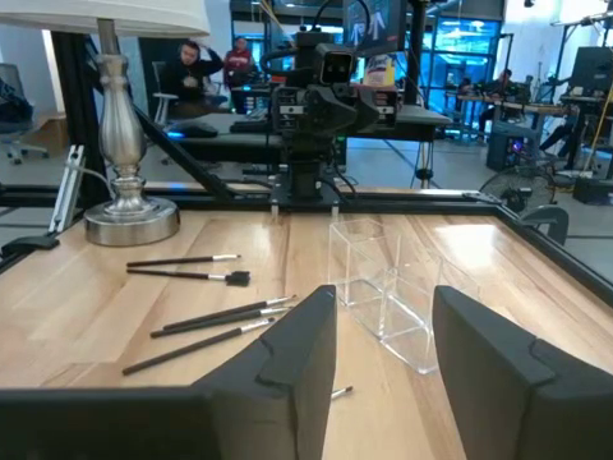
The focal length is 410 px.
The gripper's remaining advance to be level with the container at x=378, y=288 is 352 mm.
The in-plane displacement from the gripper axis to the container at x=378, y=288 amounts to 23 mm to the right and 184 mm down.
